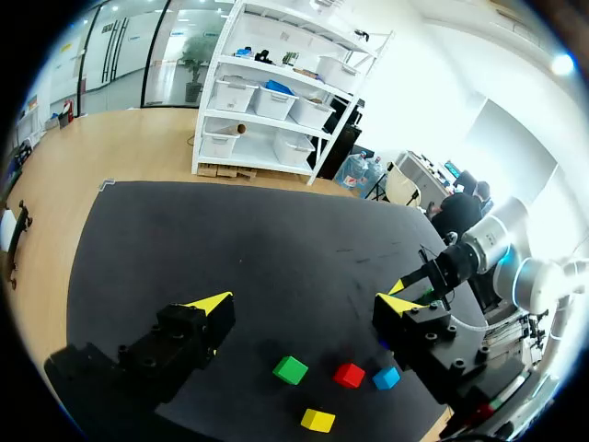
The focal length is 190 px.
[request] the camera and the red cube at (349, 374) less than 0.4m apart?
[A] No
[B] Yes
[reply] B
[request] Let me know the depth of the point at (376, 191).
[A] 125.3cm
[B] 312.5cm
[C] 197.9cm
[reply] C
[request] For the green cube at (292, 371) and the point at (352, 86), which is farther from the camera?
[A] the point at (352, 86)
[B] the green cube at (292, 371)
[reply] A
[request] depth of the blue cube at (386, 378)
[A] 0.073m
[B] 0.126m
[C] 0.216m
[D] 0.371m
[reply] C
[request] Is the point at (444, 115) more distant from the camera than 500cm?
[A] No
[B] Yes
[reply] A
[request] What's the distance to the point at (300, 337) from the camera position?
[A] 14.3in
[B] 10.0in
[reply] B
